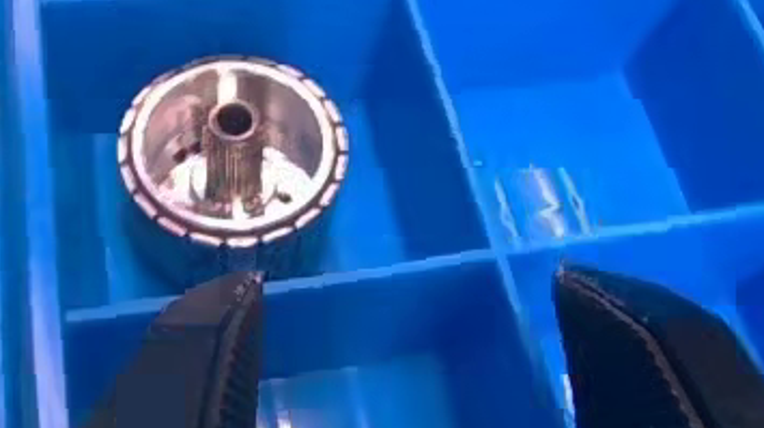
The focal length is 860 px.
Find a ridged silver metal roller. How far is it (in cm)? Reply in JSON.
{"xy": [233, 153], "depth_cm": 12.7}
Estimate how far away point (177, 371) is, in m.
0.074
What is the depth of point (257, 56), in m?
0.147
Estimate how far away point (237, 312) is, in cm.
8.4
